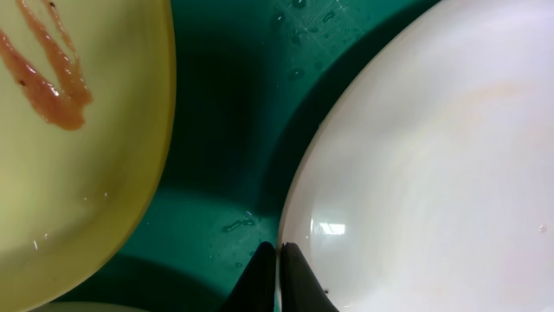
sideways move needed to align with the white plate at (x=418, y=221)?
right by 54mm
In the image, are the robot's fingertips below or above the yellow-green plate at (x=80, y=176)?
below
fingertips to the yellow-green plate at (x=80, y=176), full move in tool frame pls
left by 65mm; up by 26mm; forward by 9mm
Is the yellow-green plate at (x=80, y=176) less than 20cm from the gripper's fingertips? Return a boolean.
true
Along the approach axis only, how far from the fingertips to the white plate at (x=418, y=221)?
14mm
